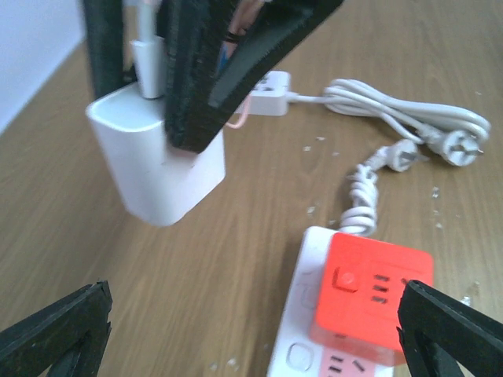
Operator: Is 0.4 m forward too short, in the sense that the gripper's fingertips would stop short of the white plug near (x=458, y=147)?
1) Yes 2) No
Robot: 2)
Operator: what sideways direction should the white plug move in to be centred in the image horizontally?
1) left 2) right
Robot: 1)
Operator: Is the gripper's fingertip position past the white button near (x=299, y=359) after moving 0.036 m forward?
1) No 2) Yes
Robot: 1)
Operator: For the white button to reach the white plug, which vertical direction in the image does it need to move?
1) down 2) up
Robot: 2)
